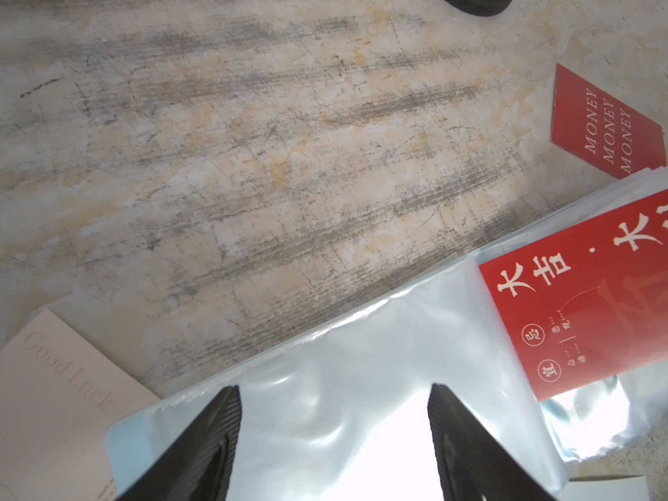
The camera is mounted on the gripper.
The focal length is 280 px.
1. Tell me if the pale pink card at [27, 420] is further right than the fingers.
Nope
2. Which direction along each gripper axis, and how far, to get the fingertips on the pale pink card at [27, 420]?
5.4 inches to the left / 1.3 inches down / 0.6 inches forward
